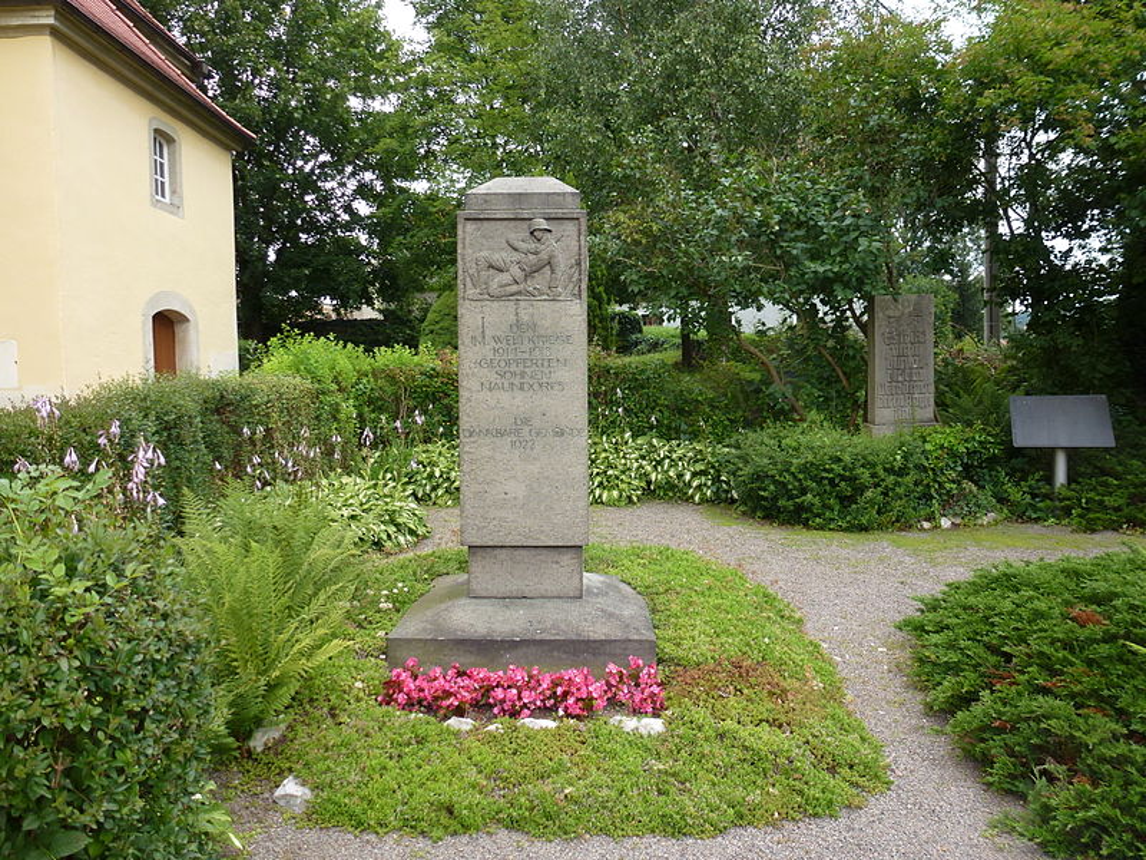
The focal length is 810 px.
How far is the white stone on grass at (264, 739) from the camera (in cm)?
382.2
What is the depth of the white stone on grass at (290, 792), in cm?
342.8
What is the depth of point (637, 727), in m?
4.02
